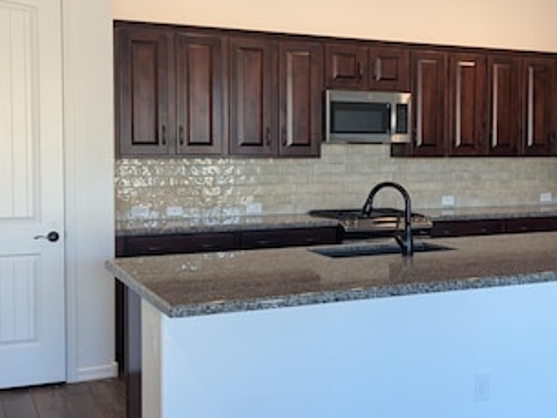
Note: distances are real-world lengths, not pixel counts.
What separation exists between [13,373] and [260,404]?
7.81ft

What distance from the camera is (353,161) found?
6.62 m

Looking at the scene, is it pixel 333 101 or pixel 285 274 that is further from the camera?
pixel 333 101

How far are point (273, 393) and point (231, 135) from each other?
2858 millimetres

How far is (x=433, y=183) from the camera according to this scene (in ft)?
22.9

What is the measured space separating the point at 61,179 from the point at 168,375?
2305mm

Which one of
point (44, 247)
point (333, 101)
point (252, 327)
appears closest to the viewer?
point (252, 327)

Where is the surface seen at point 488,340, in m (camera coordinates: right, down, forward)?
(0.98, 0.62, 3.72)

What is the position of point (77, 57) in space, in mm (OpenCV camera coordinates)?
(-1208, -928, 5155)

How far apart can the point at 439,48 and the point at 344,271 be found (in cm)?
350

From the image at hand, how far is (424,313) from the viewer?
11.8 ft

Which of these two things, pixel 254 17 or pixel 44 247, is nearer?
pixel 44 247

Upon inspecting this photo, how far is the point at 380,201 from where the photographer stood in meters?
6.68

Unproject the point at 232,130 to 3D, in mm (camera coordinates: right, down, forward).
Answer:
(-315, -562, 5893)

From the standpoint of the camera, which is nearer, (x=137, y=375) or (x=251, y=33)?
(x=137, y=375)

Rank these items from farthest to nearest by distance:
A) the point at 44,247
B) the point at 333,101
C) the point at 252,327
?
the point at 333,101 → the point at 44,247 → the point at 252,327

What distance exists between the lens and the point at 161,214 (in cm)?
614

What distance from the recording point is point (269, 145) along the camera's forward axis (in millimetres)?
6014

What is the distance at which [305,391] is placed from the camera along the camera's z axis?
11.2ft

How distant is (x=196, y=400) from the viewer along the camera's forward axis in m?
3.24

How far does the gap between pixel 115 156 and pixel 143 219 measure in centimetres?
58

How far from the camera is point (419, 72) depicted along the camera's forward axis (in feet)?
21.1

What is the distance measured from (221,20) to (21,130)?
72.6 inches
